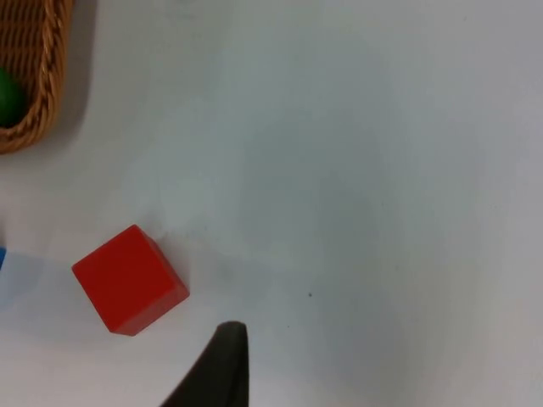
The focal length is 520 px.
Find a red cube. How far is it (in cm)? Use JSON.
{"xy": [130, 278], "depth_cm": 32.2}
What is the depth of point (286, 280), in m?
0.369
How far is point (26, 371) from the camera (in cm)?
35.6
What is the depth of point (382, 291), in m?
0.365
